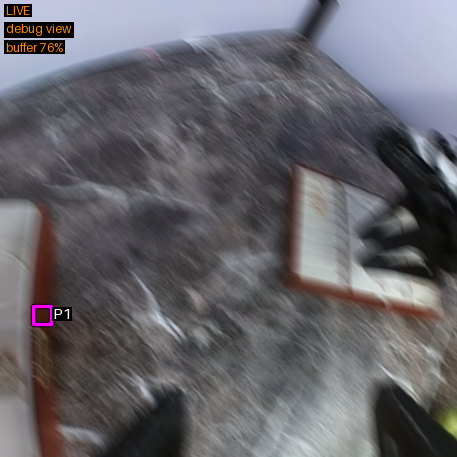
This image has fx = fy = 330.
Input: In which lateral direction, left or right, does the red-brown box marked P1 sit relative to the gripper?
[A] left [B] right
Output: [A] left
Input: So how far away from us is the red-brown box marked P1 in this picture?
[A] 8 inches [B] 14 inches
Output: [A] 8 inches
